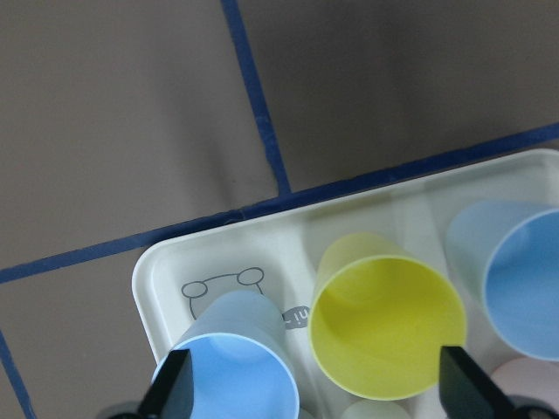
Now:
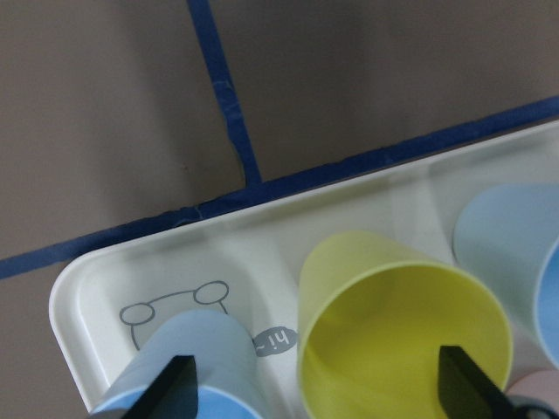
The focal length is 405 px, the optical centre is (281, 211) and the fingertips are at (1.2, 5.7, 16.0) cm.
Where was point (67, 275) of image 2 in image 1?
[145, 258]
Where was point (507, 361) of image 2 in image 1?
[463, 338]
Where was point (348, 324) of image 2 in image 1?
[352, 303]
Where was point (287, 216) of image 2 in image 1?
[310, 220]
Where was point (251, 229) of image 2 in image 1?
[281, 228]
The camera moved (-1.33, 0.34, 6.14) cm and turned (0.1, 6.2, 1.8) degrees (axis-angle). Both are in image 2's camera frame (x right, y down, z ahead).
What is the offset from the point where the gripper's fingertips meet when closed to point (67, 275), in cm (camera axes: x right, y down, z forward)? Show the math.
In image 1: (145, 258)
Lens distortion: small
With the camera's turn undone = (145, 258) rotated by (-0.1, -6.2, -1.8) degrees = (96, 266)
Shift in x = 96 - 67 = 29 px
Pixels from centre = 96 - 281 = -185 px
Depth = (focal length * move right - pixels from centre * move ahead) / shift = (405 * (-1.33) - (-185) * 6.14) / 29 = (-538.65 - (-1135.9)) / 29 = 597.25 / 29 = 20.6 cm
Right of the camera = (x - centre x) * depth / focal length = (67 - 281) * 20.6 / 405 = -10.9 cm
Down from the camera = (y - centre y) * depth / focal length = (275 - 211) * 20.6 / 405 = 3.3 cm
From the fingertips = (right, down, depth) - fingertips = (-10.9, 3.3, 20.6) - (1.2, 5.7, 16.0) = (-12.1, -2.4, 4.6) cm
If I closed now, would that point be between the fingertips? no
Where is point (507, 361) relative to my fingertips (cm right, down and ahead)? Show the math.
In image 1: (463, 338)
Lens distortion: small
With the camera's turn undone = (463, 338) rotated by (-0.1, -6.2, -1.8) degrees = (416, 329)
Shift in x = 416 - 507 = -91 px
Pixels from centre = 416 - 281 = 135 px
Depth = (focal length * move right - pixels from centre * move ahead) / shift = (405 * (-1.33) - 135 * 6.14) / (-91) = (-538.65 - 828.9) / (-91) = -1367.55 / (-91) = 15.0 cm
Right of the camera = (x - centre x) * depth / focal length = (507 - 281) * 15.0 / 405 = 8.4 cm
Down from the camera = (y - centre y) * depth / focal length = (361 - 211) * 15.0 / 405 = 5.6 cm
From the fingertips = (right, down, depth) - fingertips = (8.4, 5.6, 15.0) - (1.2, 5.7, 16.0) = (7.2, -0.1, -1.0) cm
If I closed now, would that point be between the fingertips? no
